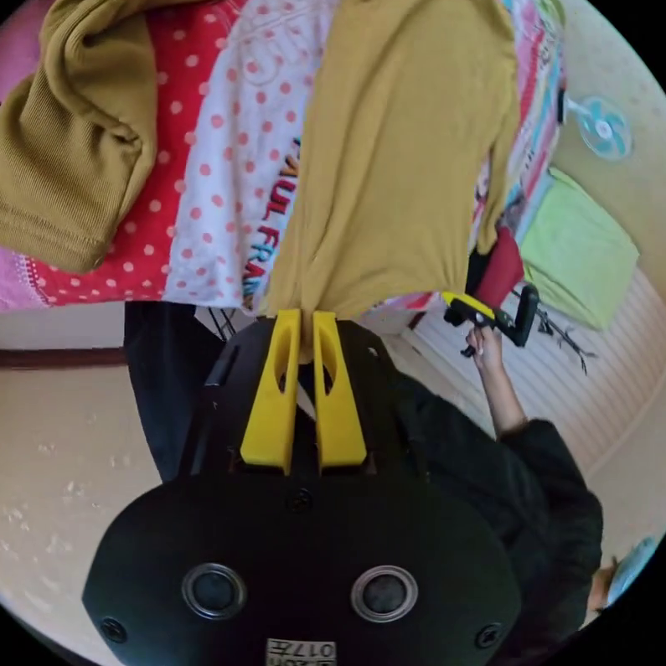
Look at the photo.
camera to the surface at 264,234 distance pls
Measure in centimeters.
19.6 centimeters
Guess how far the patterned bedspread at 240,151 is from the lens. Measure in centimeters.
13.3 centimeters
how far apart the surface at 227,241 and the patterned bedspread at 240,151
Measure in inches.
2.9 inches
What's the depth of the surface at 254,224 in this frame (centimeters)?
18.3 centimeters
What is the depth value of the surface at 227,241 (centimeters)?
17.4 centimeters
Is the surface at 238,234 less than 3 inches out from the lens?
nope
